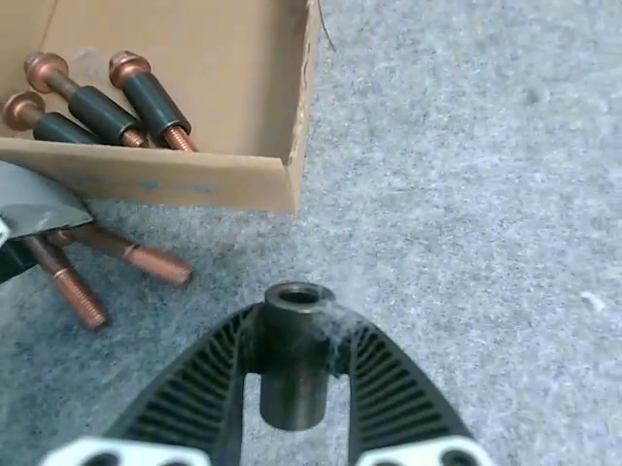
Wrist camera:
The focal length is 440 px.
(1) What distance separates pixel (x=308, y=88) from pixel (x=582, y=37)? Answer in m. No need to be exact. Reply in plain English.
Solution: The direct distance between pixel (x=308, y=88) and pixel (x=582, y=37) works out to 0.15 meters.
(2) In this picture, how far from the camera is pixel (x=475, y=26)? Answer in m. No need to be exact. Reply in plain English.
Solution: Pixel (x=475, y=26) is at a depth of 0.23 meters.
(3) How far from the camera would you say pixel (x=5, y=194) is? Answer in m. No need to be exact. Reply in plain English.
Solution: Relative to the camera, pixel (x=5, y=194) sits at a depth of 0.15 meters.
